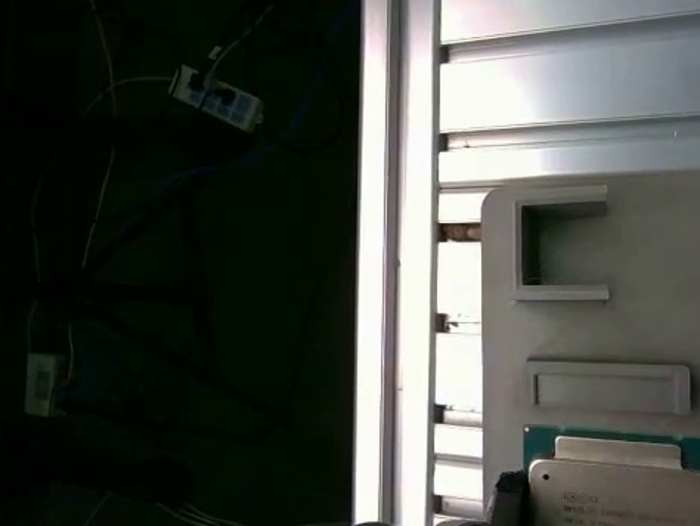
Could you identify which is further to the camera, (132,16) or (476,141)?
(132,16)

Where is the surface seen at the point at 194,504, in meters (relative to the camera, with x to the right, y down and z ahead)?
(-0.319, 0.494, 1.180)

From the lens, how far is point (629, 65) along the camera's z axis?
0.674 ft

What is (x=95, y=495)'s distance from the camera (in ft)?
4.205

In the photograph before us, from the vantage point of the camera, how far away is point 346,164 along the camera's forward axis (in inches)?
42.04

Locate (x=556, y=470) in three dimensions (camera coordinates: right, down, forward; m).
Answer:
(0.048, 0.049, 0.135)

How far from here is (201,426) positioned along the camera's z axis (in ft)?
3.870

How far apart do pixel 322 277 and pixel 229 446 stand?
39.4cm

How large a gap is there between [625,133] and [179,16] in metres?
1.207

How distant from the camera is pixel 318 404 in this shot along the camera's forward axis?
3.534 ft

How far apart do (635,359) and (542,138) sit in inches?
3.59

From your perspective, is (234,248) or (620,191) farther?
(234,248)

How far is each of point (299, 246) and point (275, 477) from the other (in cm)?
44.6

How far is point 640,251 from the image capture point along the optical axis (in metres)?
0.171

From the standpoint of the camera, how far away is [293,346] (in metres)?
1.101

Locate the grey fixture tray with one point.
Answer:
[652,285]

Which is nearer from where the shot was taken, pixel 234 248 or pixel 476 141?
pixel 476 141

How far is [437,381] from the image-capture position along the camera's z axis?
229 millimetres
